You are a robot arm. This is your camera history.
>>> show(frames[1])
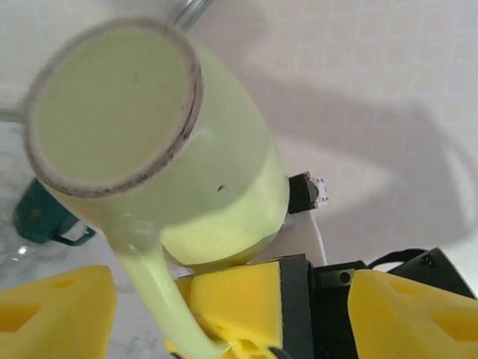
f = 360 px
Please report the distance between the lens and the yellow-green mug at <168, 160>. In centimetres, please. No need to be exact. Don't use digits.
Nine centimetres
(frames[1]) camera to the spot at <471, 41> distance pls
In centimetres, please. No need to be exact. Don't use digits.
Fifty-six centimetres
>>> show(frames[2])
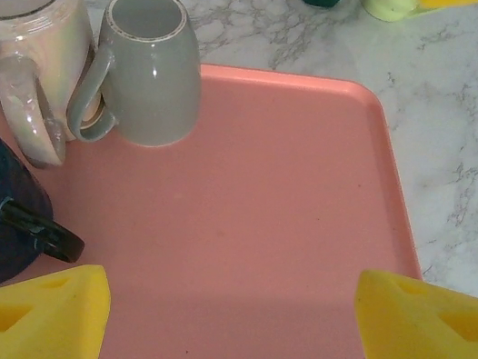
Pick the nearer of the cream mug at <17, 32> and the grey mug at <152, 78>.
The cream mug
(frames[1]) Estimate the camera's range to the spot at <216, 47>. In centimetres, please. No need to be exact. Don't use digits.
Seventy-one centimetres
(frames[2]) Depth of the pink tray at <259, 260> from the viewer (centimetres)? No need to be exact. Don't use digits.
Twenty-seven centimetres
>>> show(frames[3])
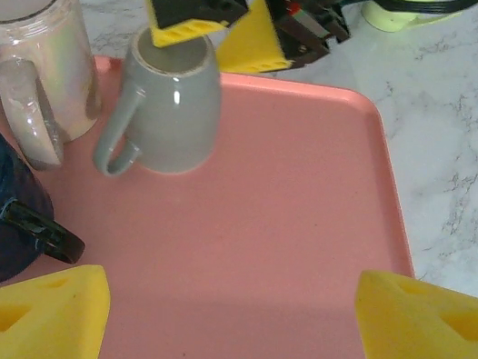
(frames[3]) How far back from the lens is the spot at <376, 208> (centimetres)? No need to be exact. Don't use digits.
Thirty-two centimetres
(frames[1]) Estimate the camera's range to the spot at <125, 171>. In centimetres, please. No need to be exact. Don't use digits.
Nine centimetres
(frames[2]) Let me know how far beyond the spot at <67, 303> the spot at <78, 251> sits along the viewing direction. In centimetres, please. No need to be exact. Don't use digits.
Sixteen centimetres
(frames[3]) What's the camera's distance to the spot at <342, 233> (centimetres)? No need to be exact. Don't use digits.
Thirty centimetres
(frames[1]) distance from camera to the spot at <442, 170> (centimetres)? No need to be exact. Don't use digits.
Fifty-nine centimetres
